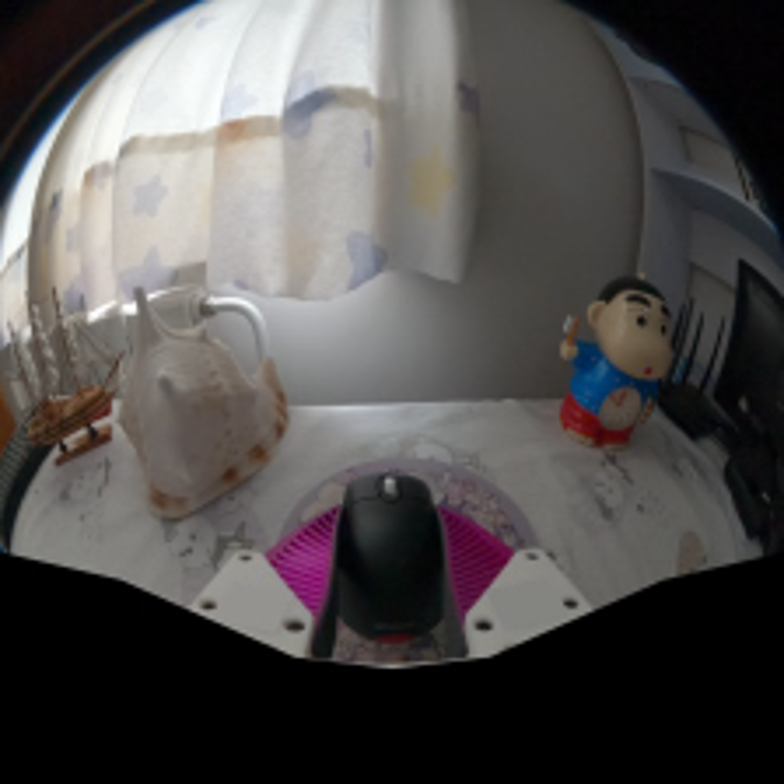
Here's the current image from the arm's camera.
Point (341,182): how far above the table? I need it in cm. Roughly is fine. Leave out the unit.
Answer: 27
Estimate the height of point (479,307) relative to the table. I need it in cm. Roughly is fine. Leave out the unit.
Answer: 6
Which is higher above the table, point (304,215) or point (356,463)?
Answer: point (304,215)
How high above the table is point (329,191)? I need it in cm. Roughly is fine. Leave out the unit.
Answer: 26
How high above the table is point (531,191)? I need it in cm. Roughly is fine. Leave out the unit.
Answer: 32
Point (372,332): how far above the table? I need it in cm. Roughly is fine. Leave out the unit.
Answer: 0
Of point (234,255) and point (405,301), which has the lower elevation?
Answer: point (405,301)
